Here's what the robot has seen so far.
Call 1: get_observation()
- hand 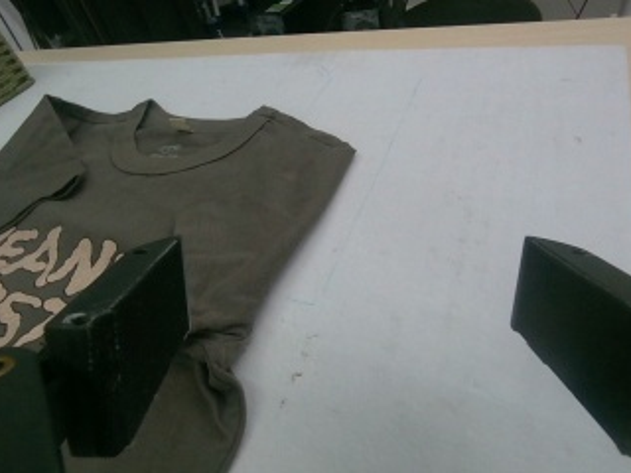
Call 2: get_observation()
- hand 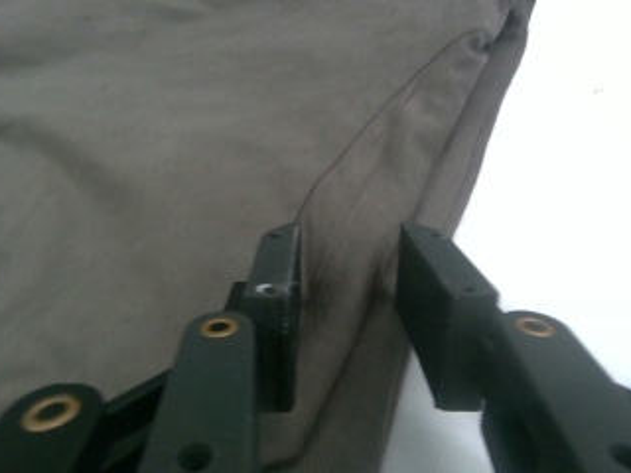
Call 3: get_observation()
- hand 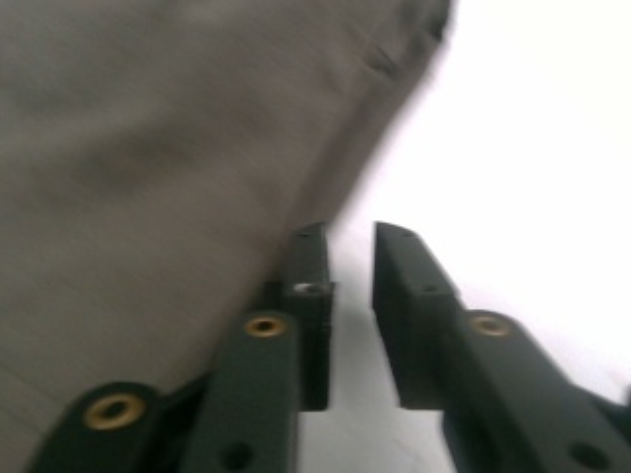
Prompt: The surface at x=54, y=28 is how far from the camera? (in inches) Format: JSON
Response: {"answer_in": 7.1}

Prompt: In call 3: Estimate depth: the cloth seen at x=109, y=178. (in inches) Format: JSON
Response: {"answer_in": 5.8}

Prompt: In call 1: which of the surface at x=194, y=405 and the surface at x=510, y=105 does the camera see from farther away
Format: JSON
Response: {"answer": "surface at x=510, y=105"}

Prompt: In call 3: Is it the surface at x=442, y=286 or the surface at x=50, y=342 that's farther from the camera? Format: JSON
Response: {"answer": "surface at x=50, y=342"}

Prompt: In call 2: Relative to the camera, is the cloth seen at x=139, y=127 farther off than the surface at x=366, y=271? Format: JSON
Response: {"answer": true}

